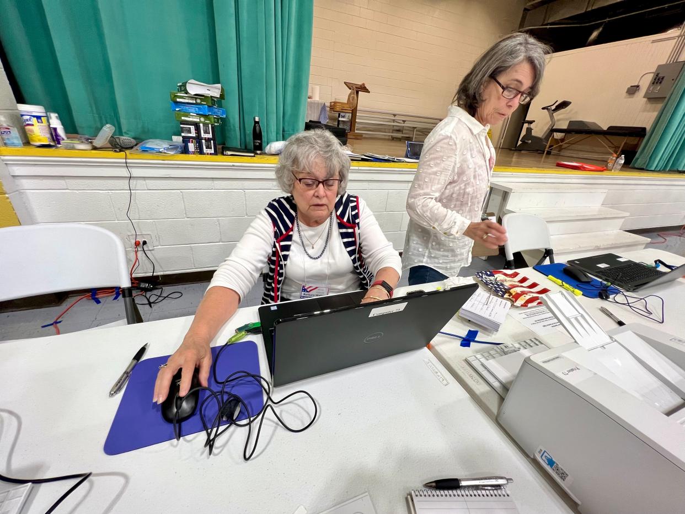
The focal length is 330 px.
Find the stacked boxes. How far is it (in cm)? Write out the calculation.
Location: (197, 122)
Endpoints: (186, 92), (208, 155)
Span in pixels = √((208 − 186)² + (155 − 92)²) = 67 px
Actual span ≈ 30.3 cm
Distance = focal length × actual span ÷ span in pixels = 330 × 30.3 ÷ 67 = 149.2 cm
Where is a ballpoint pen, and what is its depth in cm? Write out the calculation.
Location: (470, 482)
Endpoints: (423, 485), (513, 480)
Span in pixels = √((513 − 423)² + (485 − 480)²) = 90 px
Actual span ≈ 13.8 cm
Distance = focal length × actual span ÷ span in pixels = 330 × 13.8 ÷ 90 = 50.6 cm
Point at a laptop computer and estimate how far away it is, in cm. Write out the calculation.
Location: (361, 333)
Endpoints: (272, 358), (476, 288)
Span in pixels = √((476 − 272)² + (358 − 288)²) = 216 px
Actual span ≈ 38.8 cm
Distance = focal length × actual span ÷ span in pixels = 330 × 38.8 ÷ 216 = 59.3 cm
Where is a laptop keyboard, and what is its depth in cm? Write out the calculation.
Location: (628, 273)
Endpoints: (594, 274), (661, 272)
Span in pixels = √((661 − 594)² + (274 − 272)²) = 67 px
Actual span ≈ 23.4 cm
Distance = focal length × actual span ÷ span in pixels = 330 × 23.4 ÷ 67 = 115.3 cm
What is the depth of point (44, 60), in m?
1.375
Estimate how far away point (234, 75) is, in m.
1.493
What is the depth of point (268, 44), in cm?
146.2
